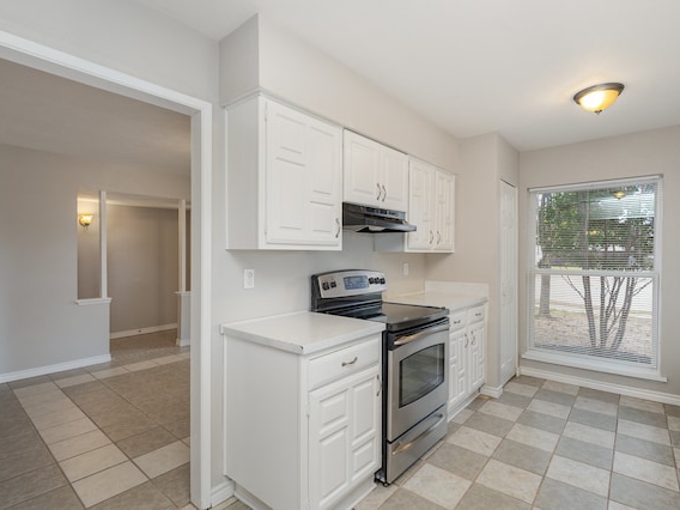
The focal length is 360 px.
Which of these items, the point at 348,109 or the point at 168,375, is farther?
the point at 168,375

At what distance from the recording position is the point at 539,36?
1974 millimetres

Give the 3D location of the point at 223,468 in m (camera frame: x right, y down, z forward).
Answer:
(-0.65, 1.20, 2.04)

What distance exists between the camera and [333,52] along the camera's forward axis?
217 centimetres

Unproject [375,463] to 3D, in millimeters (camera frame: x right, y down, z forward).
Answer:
(203, 1187, 2040)

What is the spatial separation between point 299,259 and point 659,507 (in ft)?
8.16

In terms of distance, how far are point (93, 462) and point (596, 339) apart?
14.8 ft

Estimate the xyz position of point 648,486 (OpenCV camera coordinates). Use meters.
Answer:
(1.83, 1.37, 2.08)

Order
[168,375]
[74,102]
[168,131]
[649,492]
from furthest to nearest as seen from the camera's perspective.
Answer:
[168,375], [168,131], [74,102], [649,492]

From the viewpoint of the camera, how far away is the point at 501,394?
3.46 meters

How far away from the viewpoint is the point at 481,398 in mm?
3417

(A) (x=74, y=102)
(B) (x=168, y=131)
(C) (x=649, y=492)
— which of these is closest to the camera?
(C) (x=649, y=492)

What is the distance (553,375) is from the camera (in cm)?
385

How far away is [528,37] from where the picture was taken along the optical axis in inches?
78.2

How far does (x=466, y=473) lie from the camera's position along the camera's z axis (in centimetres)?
224

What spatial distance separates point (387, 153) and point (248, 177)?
124 cm

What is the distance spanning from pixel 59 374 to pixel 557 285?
5.63 m

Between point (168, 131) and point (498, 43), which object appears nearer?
point (498, 43)

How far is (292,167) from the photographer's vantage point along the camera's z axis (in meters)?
2.00

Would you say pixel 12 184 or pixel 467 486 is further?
pixel 12 184

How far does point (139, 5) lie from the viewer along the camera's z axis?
173 centimetres

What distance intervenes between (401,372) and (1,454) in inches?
108

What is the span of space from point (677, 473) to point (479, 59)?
113 inches
